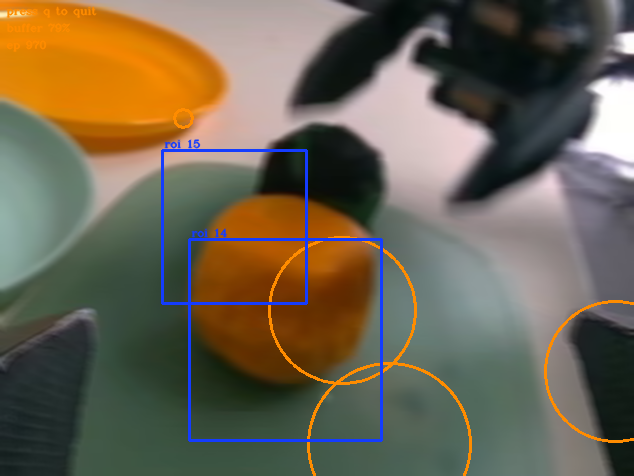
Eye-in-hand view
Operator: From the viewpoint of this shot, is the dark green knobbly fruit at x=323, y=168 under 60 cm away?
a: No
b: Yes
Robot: b
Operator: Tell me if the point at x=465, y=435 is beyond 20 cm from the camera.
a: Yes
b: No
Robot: a
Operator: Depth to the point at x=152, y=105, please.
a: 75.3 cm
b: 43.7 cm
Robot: b
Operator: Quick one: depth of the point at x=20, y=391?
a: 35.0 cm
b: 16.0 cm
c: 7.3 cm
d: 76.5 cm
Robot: c
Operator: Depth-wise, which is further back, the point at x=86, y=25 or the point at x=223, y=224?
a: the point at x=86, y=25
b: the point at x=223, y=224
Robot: a
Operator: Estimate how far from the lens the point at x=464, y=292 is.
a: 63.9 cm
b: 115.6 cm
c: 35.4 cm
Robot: c
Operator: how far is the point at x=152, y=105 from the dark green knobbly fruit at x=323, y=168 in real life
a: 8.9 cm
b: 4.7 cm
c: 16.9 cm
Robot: c
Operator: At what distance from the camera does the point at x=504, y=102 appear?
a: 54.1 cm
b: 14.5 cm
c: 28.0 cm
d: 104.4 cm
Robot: c
